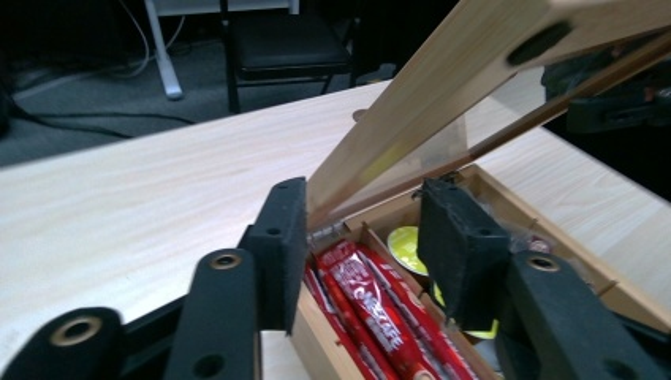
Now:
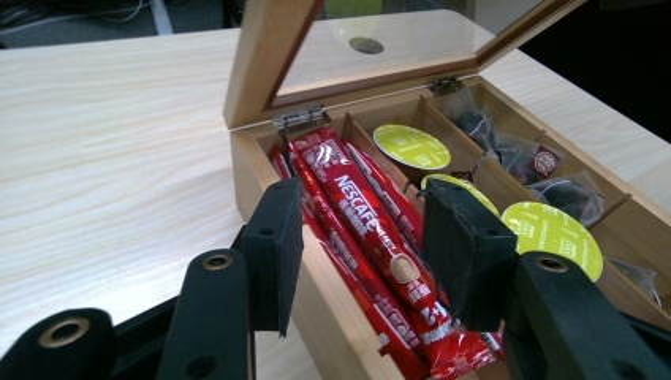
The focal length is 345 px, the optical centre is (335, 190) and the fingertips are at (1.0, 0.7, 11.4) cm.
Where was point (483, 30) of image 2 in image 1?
[478, 124]
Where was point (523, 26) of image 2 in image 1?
[522, 126]
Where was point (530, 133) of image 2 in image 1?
[524, 221]
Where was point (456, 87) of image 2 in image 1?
[455, 179]
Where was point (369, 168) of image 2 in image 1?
[388, 282]
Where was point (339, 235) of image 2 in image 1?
[368, 349]
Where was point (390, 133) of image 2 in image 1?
[402, 239]
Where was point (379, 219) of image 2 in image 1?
[401, 337]
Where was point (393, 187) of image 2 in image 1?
[409, 298]
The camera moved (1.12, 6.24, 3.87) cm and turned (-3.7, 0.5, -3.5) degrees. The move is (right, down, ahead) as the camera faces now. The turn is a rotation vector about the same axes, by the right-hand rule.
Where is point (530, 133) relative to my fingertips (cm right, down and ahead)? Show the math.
Same point in image 1: (524, 221)
Lens distortion: small
With the camera's turn undone = (524, 221) rotated by (3.7, -0.5, 3.5) degrees = (518, 210)
Disparity in y = 210 - 133 = 77 px
Pixels from centre = 210 - 190 = 20 px
Depth = (focal length * move down - pixels from centre * move ahead) / disparity = (345 * 6.24 - 20 * 3.87) / 77 = (2152.8 - 77.4) / 77 = 2075.4 / 77 = 27.0 cm
Right of the camera: about 15.5 cm
Down from the camera: about -4.4 cm
From the fingertips = (right, down, depth) - fingertips = (15.5, -4.4, 27.0) - (1.0, 0.7, 11.4) = (14.5, -5.1, 15.6) cm
Between the fingers? no
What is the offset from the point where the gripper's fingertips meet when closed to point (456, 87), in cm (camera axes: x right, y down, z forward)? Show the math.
Same point in image 1: (455, 179)
Lens distortion: small
With the camera's turn undone = (455, 179) rotated by (3.7, -0.5, 3.5) degrees = (453, 164)
Disparity in y = 164 - 87 = 77 px
Pixels from centre = 164 - 190 = -26 px
Depth = (focal length * move down - pixels from centre * move ahead) / disparity = (345 * 6.24 - (-26) * 3.87) / 77 = (2152.8 - (-100.62)) / 77 = 2253.42 / 77 = 29.3 cm
Right of the camera = (x - centre x) * depth / focal length = (456 - 335) * 29.3 / 345 = 10.3 cm
Down from the camera = (y - centre y) * depth / focal length = (87 - 190) * 29.3 / 345 = -8.7 cm
From the fingertips = (right, down, depth) - fingertips = (10.3, -8.7, 29.3) - (1.0, 0.7, 11.4) = (9.3, -9.4, 17.9) cm
Between the fingers? no
